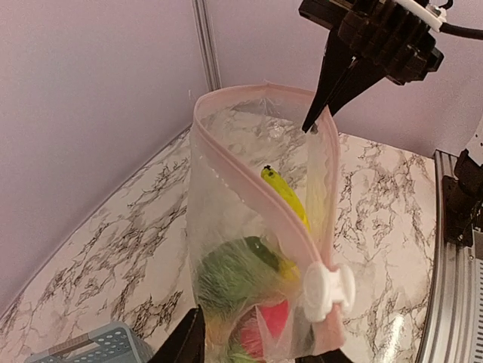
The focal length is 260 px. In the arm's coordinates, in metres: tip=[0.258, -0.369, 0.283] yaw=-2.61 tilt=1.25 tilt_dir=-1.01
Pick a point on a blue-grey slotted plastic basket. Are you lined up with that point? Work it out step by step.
Blue-grey slotted plastic basket: at (115, 343)
Going straight down, the gripper lands: below the picture
Error right in the picture ≈ -0.210 m
Error up in the picture ≈ 0.024 m
Picture right, in the arm's axes = (cos(yaw), sin(yaw)) = (cos(-2.61), sin(-2.61)) = (-0.862, -0.507)
Picture up, in the arm's axes = (-sin(yaw), cos(yaw)) = (0.507, -0.862)
Move = error right × picture right + error up × picture up = -0.210 × (-0.862, -0.507) + 0.024 × (0.507, -0.862) = (0.193, 0.086) m
New position = tip + move = (0.258, -0.369) + (0.193, 0.086) = (0.451, -0.283) m
Distance to move = √(0.193² + 0.086²) = 0.211 m
Lined up (within 0.02 m)? 0.211 ≥ 0.02, so no
